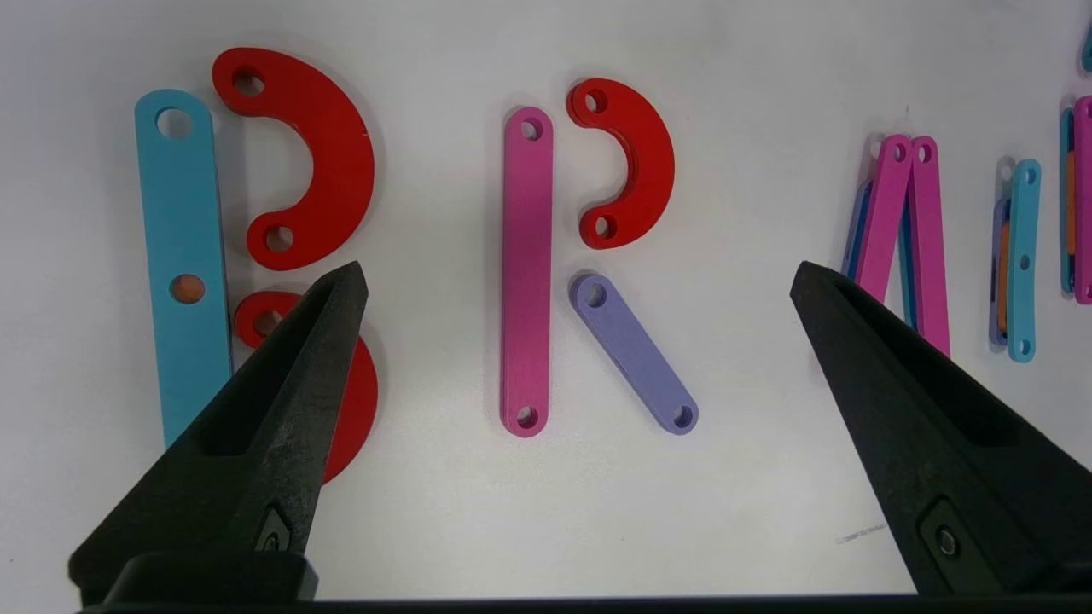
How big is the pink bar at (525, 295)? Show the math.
Actual span ≈ 12.9 cm
Opposite edges: (523, 437), (529, 107)
Span in the image = sqrt((529 - 523)^2 + (437 - 107)^2) = 330 px
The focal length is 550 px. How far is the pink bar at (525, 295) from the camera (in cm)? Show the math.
Distance from the camera = focal length * actual span / span in the image = 550 * 12.9 / 330 = 21.5 cm
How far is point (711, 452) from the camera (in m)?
0.262
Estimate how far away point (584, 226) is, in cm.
22.6
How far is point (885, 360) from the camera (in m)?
0.090
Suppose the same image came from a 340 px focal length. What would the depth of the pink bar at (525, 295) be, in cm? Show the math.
Distance from the camera = focal length * actual span / span in the image = 340 * 12.9 / 330 = 13.3 cm
